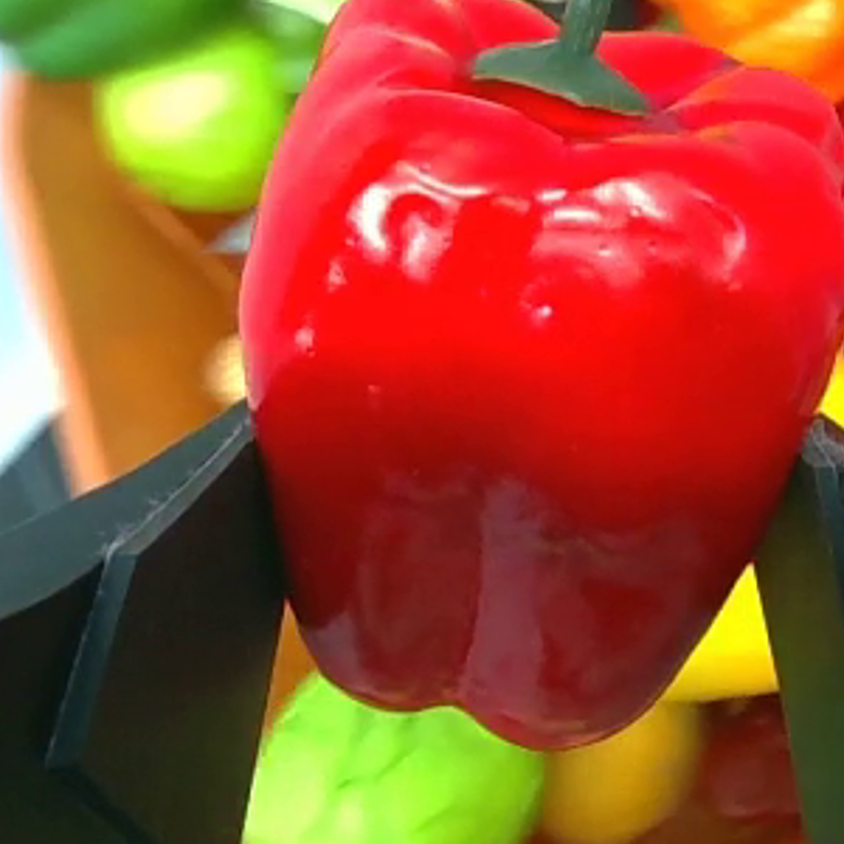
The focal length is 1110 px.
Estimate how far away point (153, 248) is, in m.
0.42
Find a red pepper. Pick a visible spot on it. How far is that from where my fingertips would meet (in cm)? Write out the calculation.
Where the fingertips would meet: at (526, 427), depth: about 14.9 cm
Red pepper: at (530, 381), depth: about 10.5 cm
Forward = object depth - fingertip depth = 10.5 - 14.9 = -4.4 cm
Right of the fingertips: about 0.1 cm
Down from the fingertips: about -1.0 cm
Distance = sqrt(forward^2 + right^2 + down^2) = sqrt((-4.4)^2 + 0.1^2 + (-1.0)^2) = 4.5 cm
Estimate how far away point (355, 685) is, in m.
0.14
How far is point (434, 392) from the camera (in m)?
0.11
